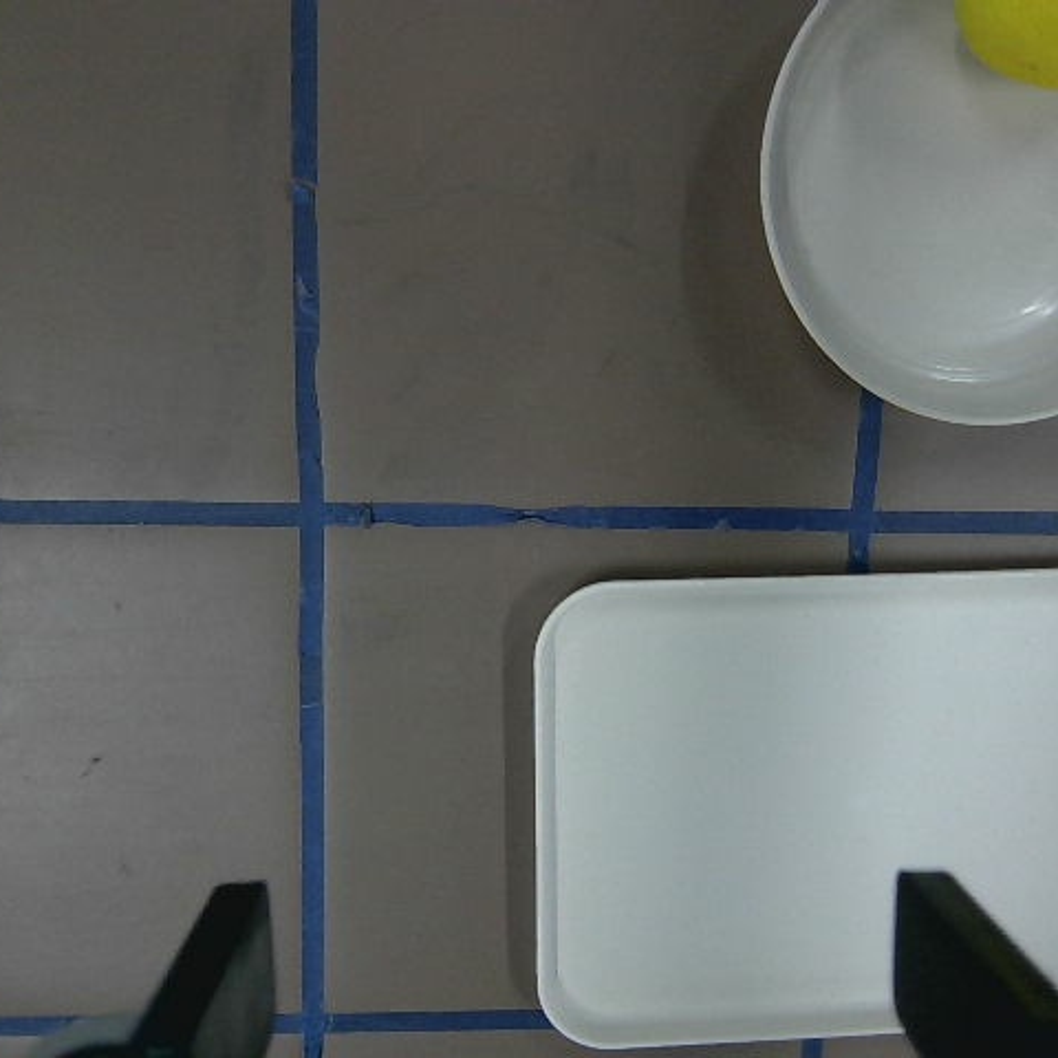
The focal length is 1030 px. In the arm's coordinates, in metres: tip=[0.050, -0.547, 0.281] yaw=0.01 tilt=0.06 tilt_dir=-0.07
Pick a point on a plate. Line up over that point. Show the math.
Plate: pixel (984, 236)
Going straight down, the gripper lands at: (492, 587)
Offset right in the picture: about 0.206 m
Offset up in the picture: about 0.143 m
Picture right, in the arm's axes = (cos(yaw), sin(yaw)) = (cos(0.01), sin(0.01)) = (1.000, 0.010)
Picture up, in the arm's axes = (-sin(yaw), cos(yaw)) = (-0.010, 1.000)
Move = offset right * picture right + offset up * picture up = 0.206 * (1.000, 0.010) + 0.143 * (-0.010, 1.000) = (0.205, 0.145) m
New position = tip + move = (0.050, -0.547) + (0.205, 0.145) = (0.255, -0.402) m
Distance to move = sqrt(0.205^2 + 0.145^2) = 0.251 m
Lined up before moving (within 0.02 m)? 0.251 >= 0.02, so no
